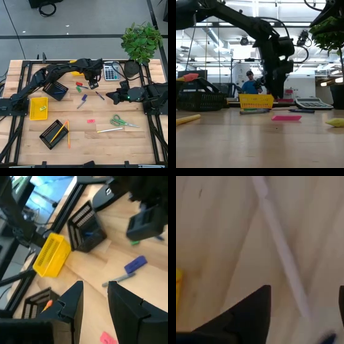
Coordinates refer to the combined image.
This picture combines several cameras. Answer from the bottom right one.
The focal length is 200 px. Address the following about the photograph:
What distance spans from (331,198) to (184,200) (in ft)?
0.337

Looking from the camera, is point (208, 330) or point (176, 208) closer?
point (208, 330)

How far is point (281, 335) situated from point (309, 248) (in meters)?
0.069

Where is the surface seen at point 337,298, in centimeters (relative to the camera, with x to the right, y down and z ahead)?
(5.7, 2.9, 14.2)

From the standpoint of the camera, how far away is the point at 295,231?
0.463ft

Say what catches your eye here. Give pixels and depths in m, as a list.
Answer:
- pale thin stick [276,229]: 0.142 m

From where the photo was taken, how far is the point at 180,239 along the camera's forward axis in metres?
0.150

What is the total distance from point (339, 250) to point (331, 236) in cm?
1.2

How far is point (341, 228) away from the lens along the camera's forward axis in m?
0.137

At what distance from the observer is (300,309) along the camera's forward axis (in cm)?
14.5

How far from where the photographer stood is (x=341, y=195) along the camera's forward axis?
13.5 centimetres

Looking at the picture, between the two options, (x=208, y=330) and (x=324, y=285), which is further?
(x=324, y=285)

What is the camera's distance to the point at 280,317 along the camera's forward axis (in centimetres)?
14.7

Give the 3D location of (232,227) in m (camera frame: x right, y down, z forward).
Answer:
(-0.019, -0.023, 0.146)

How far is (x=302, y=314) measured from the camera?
0.145 metres

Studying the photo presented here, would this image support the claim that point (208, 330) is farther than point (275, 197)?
No

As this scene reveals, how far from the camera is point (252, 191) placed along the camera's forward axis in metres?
0.142

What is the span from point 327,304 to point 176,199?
131 mm
